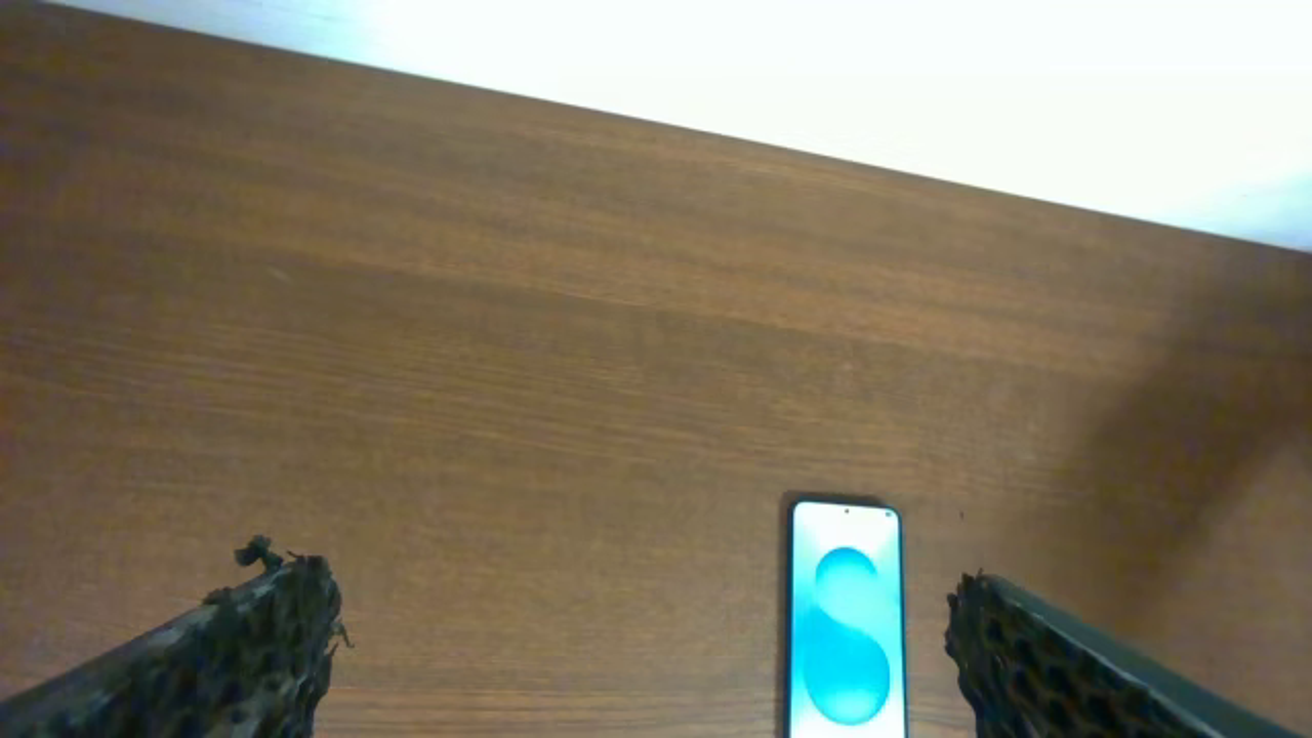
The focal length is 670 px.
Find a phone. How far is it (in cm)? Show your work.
Location: (845, 640)
Edges: (788, 617), (903, 617)
Apparent size = 903 - 788 = 115 px
Actual size ≈ 7.5 cm
Depth = focal length × actual size / apparent size = 670 × 7.5 / 115 = 43.7 cm
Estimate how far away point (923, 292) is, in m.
0.506
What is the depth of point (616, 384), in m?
0.439
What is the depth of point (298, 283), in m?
0.417
